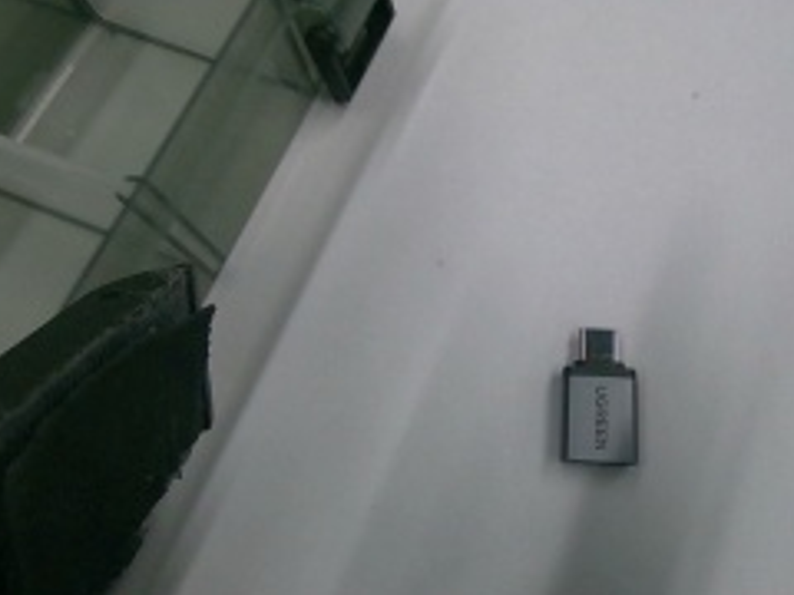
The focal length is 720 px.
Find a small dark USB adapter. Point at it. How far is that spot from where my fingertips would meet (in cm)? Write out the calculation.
Where the fingertips would meet: at (551, 292), depth ≈ 11.4 cm
Small dark USB adapter: at (600, 378), depth ≈ 14.1 cm
Ahead = object depth − fingertip depth = 14.1 − 11.4 = 2.7 cm
Right of the fingertips ≈ 1.2 cm
Down from the fingertips ≈ 1.9 cm
Total distance = √(ahead² + right² + down²) = √(2.7² + 1.2² + 1.9²) = 3.5 cm
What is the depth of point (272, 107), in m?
0.149
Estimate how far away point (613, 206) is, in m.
0.162
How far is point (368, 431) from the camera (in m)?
0.145
